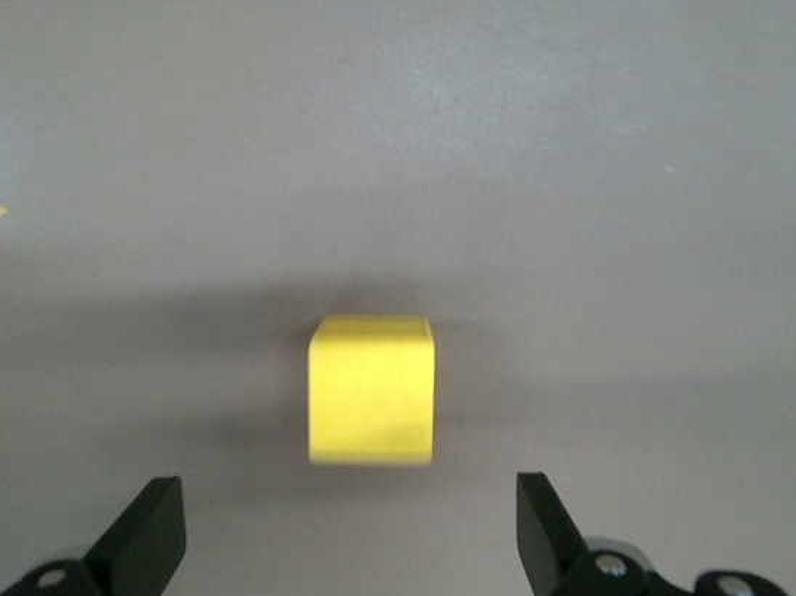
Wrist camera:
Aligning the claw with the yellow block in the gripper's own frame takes 1 cm to the right and 3 cm up.
